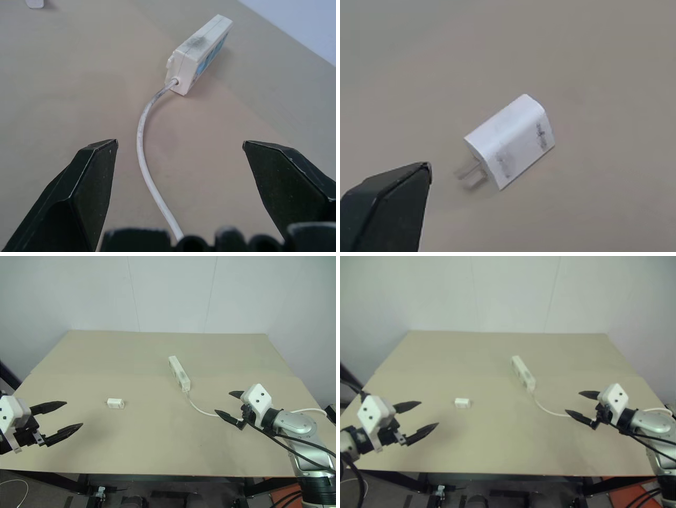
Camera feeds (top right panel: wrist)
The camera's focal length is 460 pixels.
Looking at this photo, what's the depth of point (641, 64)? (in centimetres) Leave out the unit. 29.2
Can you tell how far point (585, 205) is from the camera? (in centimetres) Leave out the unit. 23.5
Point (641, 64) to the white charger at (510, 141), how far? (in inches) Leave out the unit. 4.4
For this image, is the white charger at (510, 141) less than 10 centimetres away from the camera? No
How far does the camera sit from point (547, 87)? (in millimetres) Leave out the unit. 300
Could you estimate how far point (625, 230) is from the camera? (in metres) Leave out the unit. 0.216
